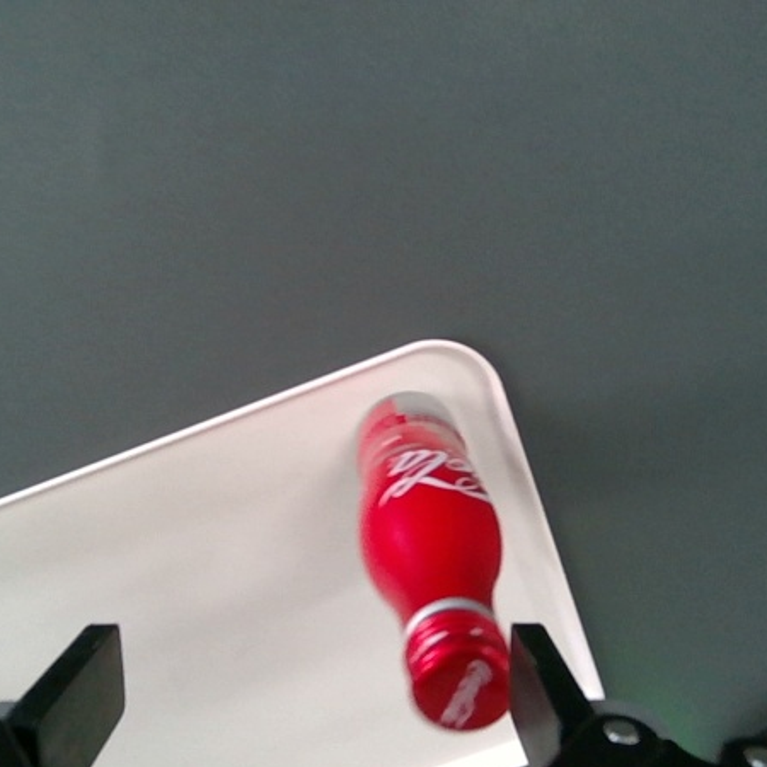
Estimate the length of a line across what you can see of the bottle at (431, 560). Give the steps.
Actual size ~ 4.7 cm
Opposite edges: (366, 565), (500, 556)
Size in the image = sqrt((500 - 366)**2 + (565 - 556)**2) = 134 px
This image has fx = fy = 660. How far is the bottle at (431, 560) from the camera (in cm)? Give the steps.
Depth = focal length * actual size / size in the image = 660 * 4.7 / 134 = 23.1 cm
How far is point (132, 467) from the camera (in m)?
0.34
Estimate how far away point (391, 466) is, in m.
0.25
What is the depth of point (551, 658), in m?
0.12
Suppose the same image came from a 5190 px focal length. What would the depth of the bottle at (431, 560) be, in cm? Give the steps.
Depth = focal length * actual size / size in the image = 5190 * 4.7 / 134 = 182.0 cm
